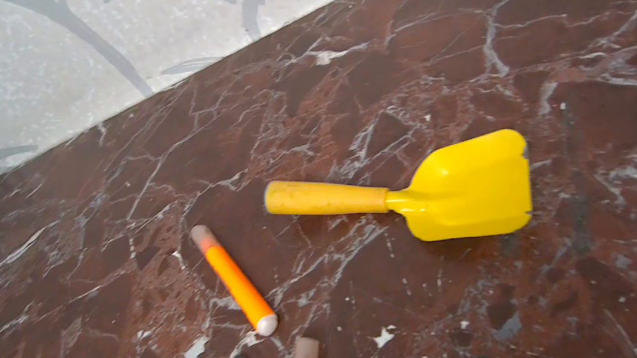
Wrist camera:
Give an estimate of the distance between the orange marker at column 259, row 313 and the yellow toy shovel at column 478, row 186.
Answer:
Approx. 18 cm
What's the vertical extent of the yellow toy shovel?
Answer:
Approx. 3 cm
